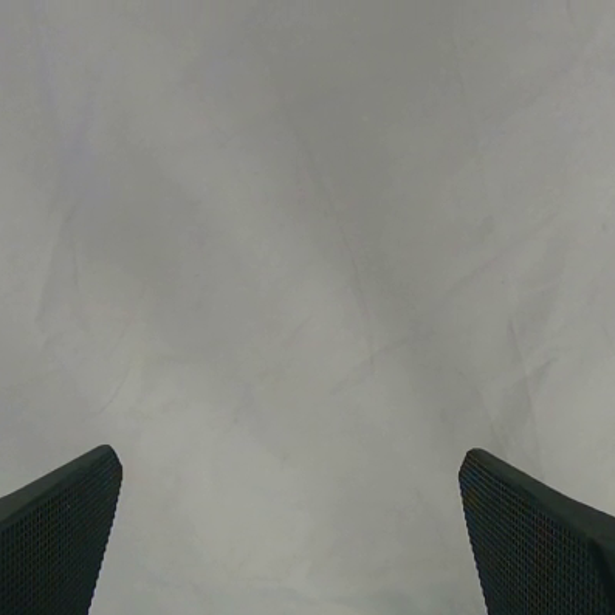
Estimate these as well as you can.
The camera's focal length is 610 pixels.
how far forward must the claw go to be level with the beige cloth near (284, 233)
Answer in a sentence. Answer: The gripper's remaining advance to be level with the beige cloth near (284, 233) is 19.3 centimetres.
